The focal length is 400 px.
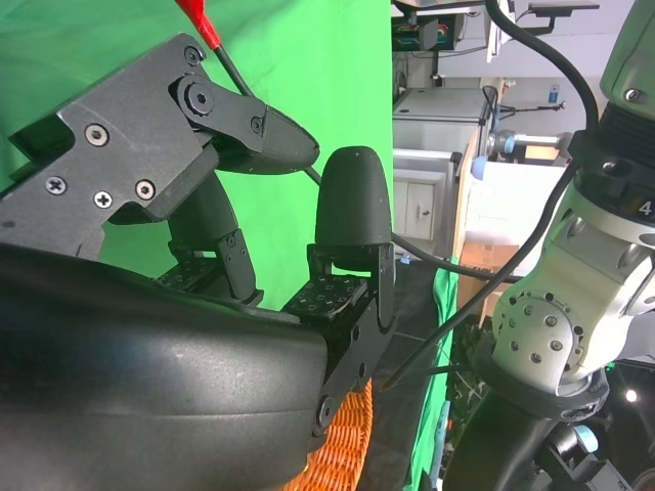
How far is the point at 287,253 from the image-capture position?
38.6 centimetres

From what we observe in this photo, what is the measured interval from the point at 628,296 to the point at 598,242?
0.096 ft

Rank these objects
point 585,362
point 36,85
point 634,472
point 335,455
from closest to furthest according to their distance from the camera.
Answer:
point 36,85 → point 585,362 → point 335,455 → point 634,472

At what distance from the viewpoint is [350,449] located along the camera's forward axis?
43.7 centimetres

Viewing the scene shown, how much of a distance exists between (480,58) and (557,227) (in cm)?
354.5

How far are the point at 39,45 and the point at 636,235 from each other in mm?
282

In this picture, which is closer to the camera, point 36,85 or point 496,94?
point 36,85

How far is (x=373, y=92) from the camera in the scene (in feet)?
1.89

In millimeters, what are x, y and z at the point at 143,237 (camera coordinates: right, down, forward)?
(-105, -4, 220)

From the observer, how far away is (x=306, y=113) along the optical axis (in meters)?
0.39

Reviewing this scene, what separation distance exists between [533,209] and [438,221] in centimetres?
58.9

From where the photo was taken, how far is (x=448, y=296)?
125.8 centimetres

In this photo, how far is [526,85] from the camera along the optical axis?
3.88 meters

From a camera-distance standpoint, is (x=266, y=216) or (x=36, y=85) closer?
(x=36, y=85)

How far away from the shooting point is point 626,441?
3998 mm

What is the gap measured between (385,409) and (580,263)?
82.1cm

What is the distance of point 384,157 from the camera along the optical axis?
2.240 feet

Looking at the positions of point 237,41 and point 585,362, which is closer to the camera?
point 585,362

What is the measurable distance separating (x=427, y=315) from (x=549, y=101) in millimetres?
3666

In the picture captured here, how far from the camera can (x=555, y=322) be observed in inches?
8.39

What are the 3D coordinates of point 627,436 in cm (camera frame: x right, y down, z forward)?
(300.4, 195.3, 400.5)

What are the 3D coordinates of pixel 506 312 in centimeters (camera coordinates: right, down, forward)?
(10.4, 4.1, 23.6)

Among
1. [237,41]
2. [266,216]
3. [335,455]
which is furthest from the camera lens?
[335,455]
